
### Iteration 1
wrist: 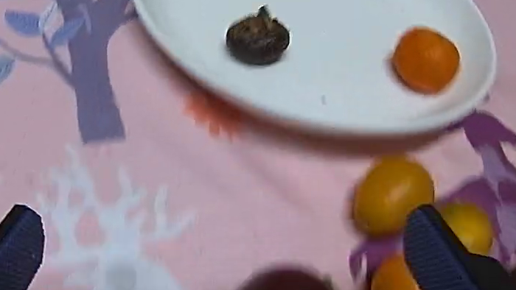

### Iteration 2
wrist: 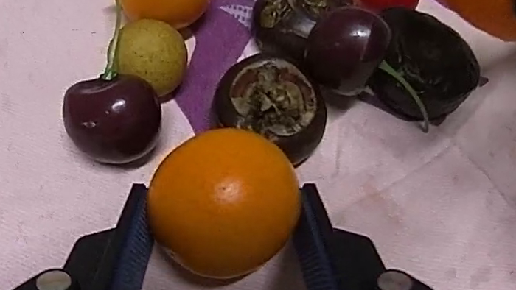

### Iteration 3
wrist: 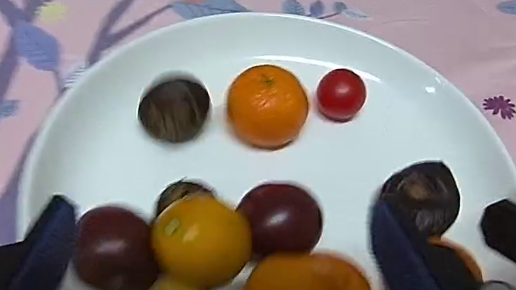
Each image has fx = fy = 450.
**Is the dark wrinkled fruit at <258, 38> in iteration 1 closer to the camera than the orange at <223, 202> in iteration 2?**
no

